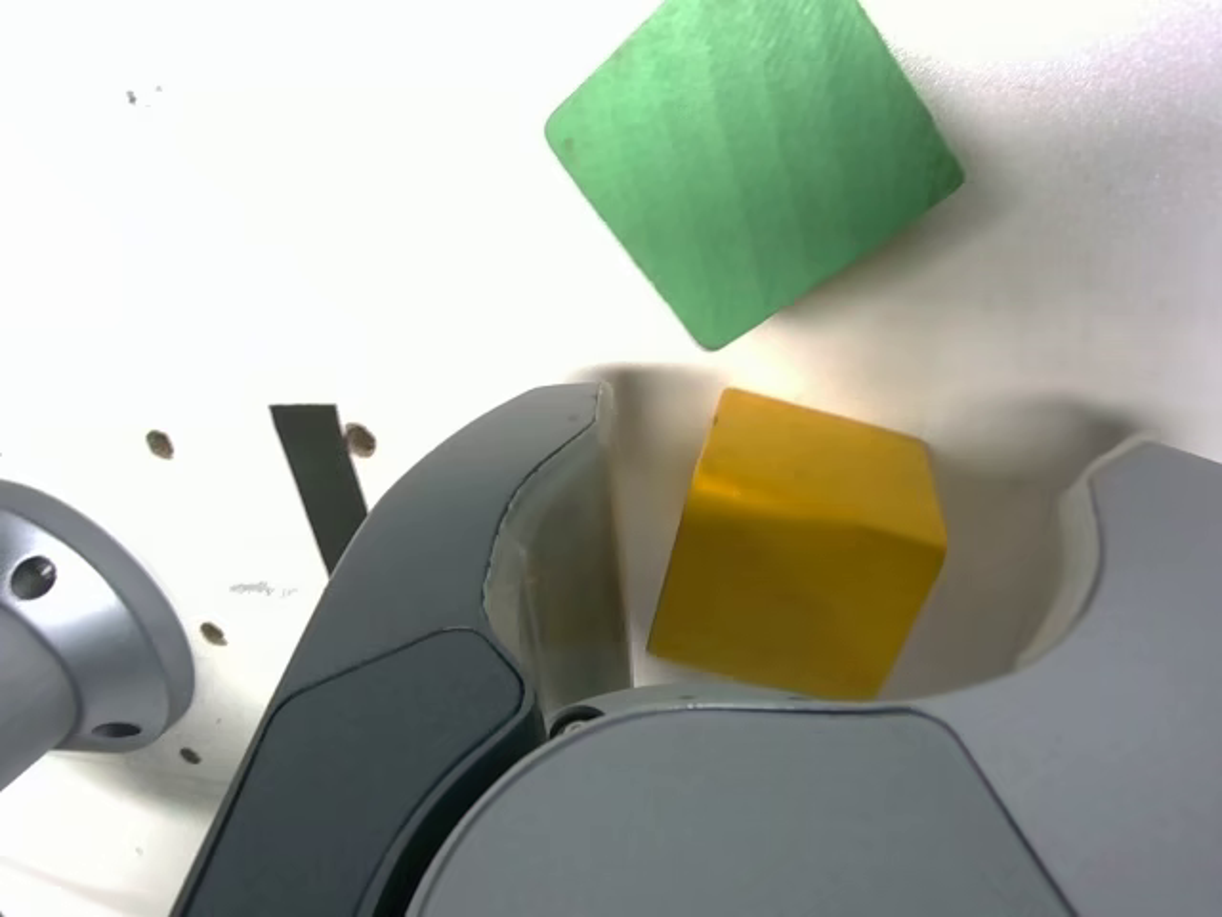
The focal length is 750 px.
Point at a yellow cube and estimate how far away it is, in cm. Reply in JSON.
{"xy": [808, 553], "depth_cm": 11.7}
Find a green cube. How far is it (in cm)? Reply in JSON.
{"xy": [753, 142], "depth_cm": 9.3}
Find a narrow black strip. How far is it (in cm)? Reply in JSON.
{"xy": [308, 428], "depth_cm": 18.5}
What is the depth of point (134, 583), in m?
0.224
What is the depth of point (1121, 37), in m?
0.110
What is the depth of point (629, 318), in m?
0.150
